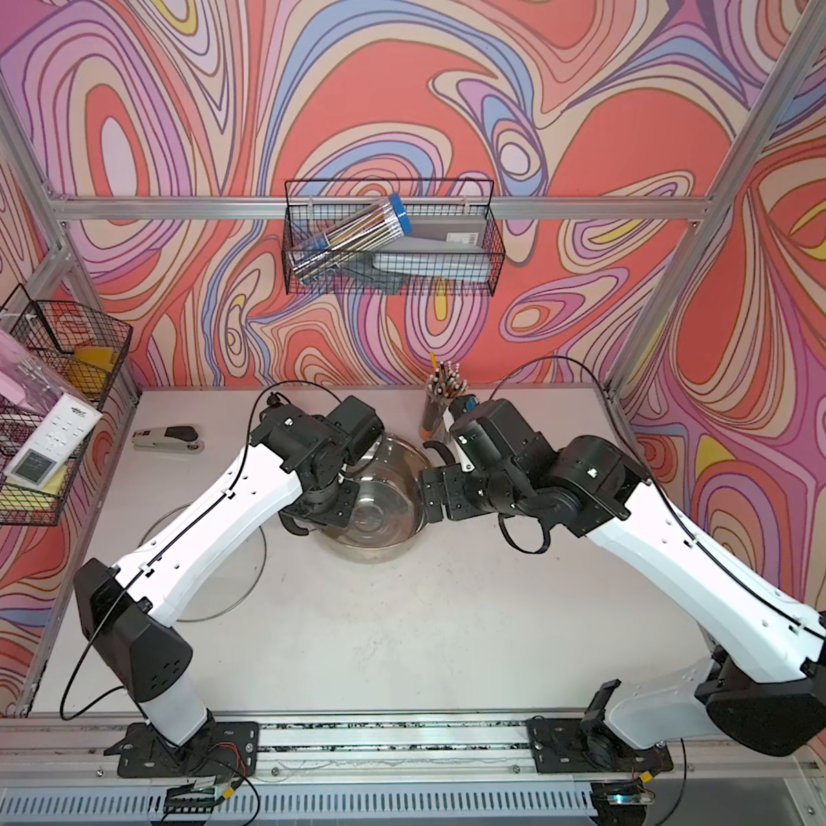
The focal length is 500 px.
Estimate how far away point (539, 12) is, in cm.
73.1
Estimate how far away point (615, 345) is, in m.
1.189
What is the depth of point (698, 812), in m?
0.702
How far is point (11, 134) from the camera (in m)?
0.797
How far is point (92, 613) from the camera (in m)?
0.438
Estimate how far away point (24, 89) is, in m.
0.780
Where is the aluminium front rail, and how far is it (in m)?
(400, 772), 0.737 m
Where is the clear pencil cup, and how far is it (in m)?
(446, 382), 1.006 m
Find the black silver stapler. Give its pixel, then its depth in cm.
(170, 438), 107.6 cm
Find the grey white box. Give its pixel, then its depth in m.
(438, 248), 0.893 m
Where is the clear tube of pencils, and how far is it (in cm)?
(387, 221), 78.8 cm
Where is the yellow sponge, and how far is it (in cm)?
(90, 365), 79.0 cm
